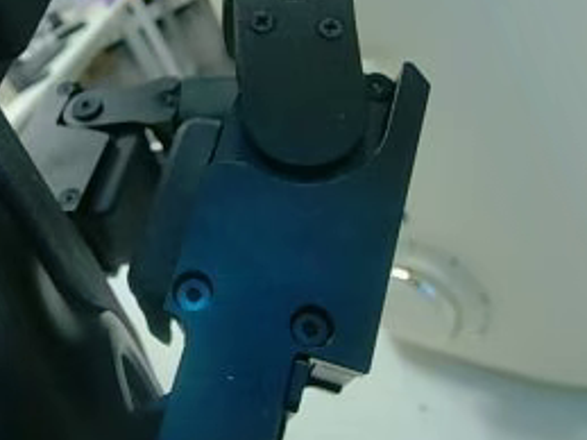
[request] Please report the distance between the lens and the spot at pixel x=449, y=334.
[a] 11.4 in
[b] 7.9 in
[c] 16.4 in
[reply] [a]
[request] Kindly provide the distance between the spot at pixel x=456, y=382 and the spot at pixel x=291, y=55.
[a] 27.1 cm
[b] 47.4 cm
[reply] [a]
